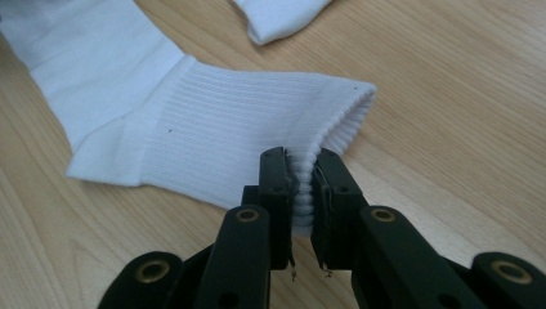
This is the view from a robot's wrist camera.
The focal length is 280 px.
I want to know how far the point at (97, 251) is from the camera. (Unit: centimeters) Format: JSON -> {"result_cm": 13.9}
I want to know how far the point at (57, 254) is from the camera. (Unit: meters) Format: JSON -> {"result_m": 0.142}
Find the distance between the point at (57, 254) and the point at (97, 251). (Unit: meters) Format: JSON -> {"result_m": 0.023}
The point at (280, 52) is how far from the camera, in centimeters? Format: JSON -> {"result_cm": 16.1}
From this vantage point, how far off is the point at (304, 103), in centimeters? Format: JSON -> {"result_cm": 11.9}
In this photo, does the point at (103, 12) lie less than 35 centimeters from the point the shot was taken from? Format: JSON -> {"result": true}
